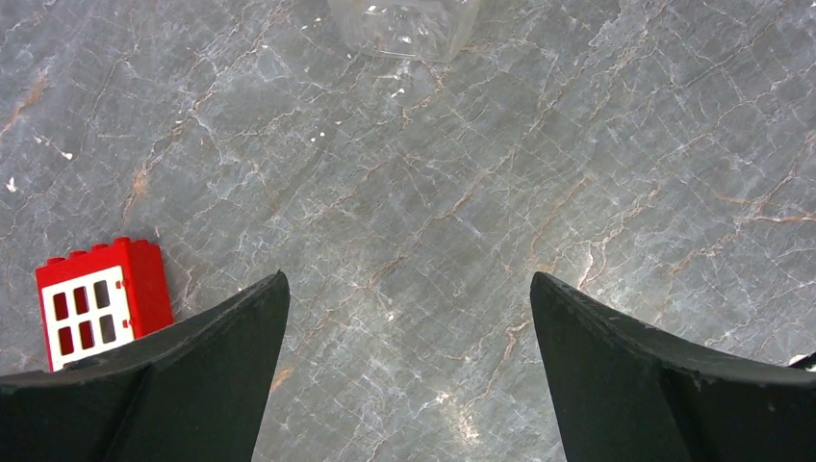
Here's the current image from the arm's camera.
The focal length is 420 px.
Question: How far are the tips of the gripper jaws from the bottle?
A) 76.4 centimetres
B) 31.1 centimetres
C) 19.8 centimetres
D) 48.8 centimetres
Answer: C

